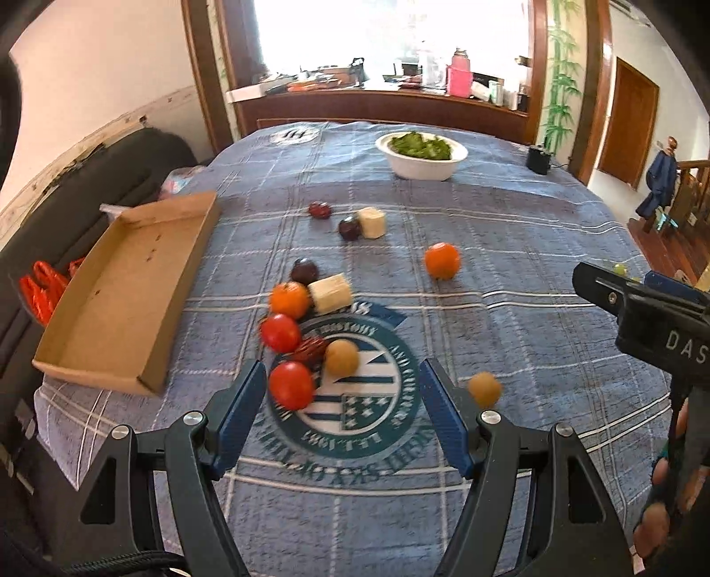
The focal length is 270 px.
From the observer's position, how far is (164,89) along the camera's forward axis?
97.6 centimetres

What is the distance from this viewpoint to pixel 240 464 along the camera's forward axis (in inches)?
6.01

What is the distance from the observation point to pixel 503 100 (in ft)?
1.97

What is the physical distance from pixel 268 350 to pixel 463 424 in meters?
0.18

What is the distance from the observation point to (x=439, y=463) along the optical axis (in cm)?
15.0

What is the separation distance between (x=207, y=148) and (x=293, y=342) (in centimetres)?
164.1

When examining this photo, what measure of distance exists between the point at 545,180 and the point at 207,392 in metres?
0.66

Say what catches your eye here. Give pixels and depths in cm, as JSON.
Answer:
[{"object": "worktop", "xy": [510, 275], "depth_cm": 25.9}]

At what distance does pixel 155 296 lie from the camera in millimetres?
265

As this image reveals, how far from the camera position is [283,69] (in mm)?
946

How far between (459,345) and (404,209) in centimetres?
20.7

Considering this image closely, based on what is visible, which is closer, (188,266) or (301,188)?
(188,266)

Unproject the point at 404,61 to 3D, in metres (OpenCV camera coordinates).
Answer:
(0.477, -1.748, 1.503)

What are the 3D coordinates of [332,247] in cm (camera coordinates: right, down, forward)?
(-1.1, -4.9, 30.7)

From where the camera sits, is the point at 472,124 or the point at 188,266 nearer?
the point at 188,266

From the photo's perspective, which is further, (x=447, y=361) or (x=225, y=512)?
(x=447, y=361)

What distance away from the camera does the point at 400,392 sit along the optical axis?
19.1 cm

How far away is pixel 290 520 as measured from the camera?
0.13m
